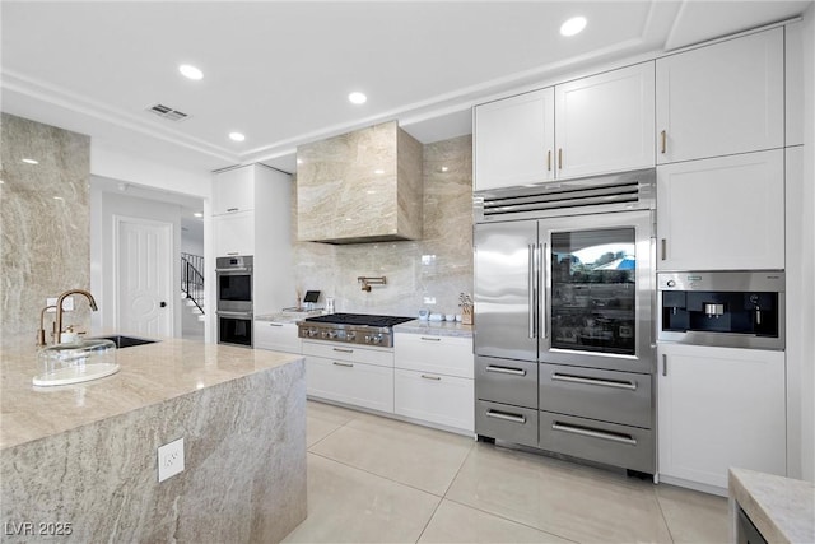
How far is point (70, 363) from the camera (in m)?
1.409
